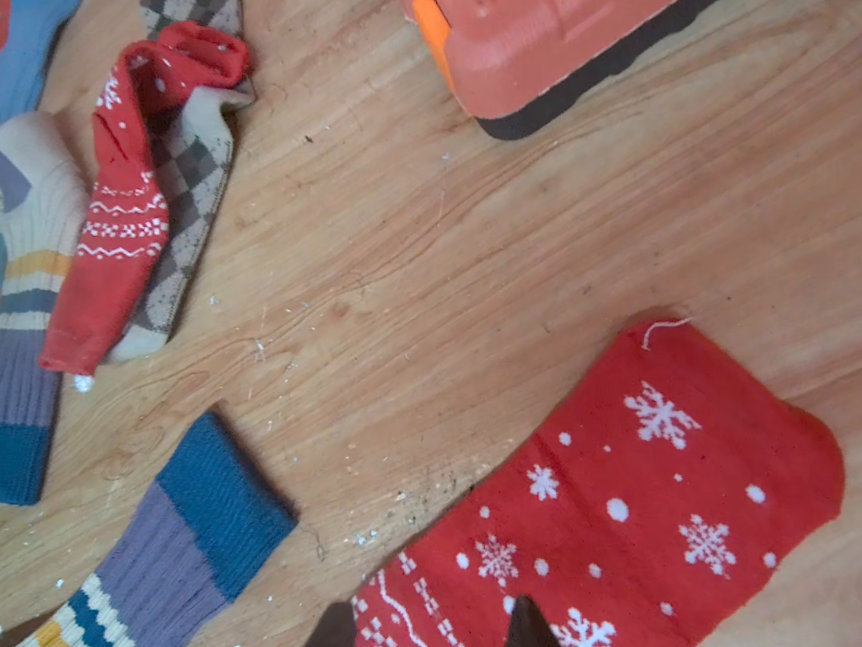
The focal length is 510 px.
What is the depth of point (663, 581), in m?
0.171
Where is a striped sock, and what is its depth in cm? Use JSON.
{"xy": [20, 187], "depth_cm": 33.4}
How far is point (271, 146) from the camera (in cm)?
28.7
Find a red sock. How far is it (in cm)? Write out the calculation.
Position in the image: (198, 57)
Opposite edges: (41, 365), (200, 26)
Size in the image = √((200 − 41)² + (365 − 26)²) = 374 px
Real size ≈ 20.6 cm
Depth = focal length × real size / size in the image = 510 × 20.6 / 374 = 28.1 cm
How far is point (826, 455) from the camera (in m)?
0.161
